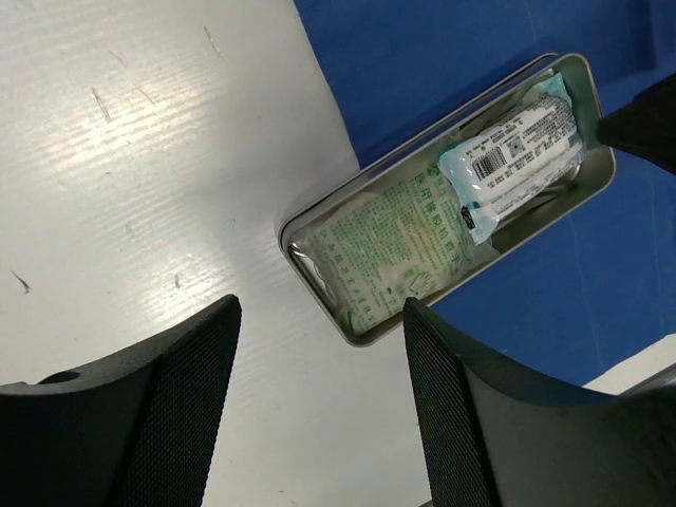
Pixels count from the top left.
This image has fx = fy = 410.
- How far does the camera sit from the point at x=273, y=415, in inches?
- ~11.3 in
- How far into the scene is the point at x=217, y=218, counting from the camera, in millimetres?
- ~236 mm
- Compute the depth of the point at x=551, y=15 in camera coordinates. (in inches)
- ~9.6 in
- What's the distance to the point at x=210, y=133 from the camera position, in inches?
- ~8.7 in
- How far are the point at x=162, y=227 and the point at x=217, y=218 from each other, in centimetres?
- ~3.1 cm
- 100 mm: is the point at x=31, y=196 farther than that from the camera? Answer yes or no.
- yes
